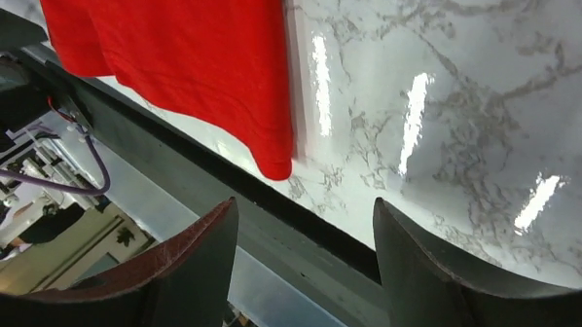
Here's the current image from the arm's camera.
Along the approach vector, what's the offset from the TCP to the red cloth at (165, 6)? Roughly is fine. ~75 mm
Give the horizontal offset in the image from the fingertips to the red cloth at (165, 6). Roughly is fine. left: 60 mm
